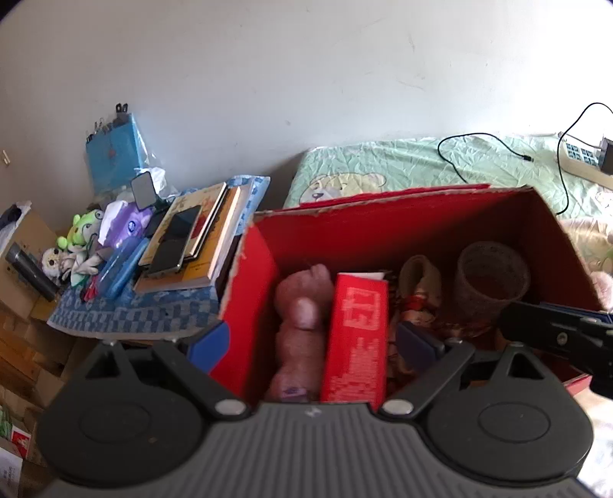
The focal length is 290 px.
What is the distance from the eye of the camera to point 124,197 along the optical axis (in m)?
0.611

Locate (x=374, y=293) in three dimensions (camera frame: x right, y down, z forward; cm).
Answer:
(5.0, 3.3, 23.8)

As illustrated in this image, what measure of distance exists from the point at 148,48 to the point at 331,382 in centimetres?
75.1

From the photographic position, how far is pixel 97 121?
0.590 meters

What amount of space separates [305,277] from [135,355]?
20.8cm

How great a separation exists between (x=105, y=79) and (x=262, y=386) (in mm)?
827

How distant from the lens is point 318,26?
1.388ft

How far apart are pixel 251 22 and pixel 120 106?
1.370 ft

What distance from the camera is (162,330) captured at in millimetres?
386

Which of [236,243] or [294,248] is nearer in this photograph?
[294,248]

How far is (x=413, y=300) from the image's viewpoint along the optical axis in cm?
25.5

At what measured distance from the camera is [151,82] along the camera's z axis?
1.700 ft

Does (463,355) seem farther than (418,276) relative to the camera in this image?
No

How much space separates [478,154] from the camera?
487mm

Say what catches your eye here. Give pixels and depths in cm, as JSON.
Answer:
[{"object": "blue bag", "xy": [115, 157], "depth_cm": 60.7}, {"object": "red cardboard box", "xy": [249, 291], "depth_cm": 24.7}, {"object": "phone", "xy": [174, 239], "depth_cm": 46.5}, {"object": "tape roll", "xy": [492, 276], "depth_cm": 28.9}, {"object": "pink plush bear", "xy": [303, 307], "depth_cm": 23.7}, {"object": "blue checked cloth", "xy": [127, 314], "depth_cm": 41.9}]

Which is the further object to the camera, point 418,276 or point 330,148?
point 330,148

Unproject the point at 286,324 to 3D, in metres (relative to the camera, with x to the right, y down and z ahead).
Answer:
(-0.026, 0.062, 0.246)

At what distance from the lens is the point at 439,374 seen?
0.074 m
